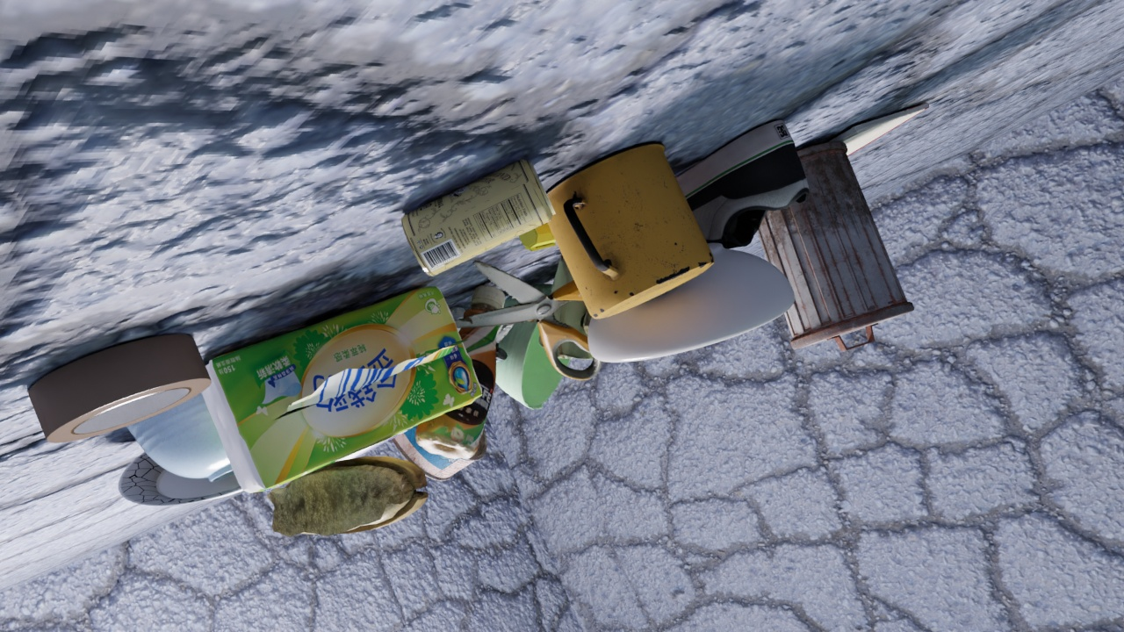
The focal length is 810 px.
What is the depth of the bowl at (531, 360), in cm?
94.5
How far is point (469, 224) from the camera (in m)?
0.436
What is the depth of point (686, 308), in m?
0.648
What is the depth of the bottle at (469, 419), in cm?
76.5
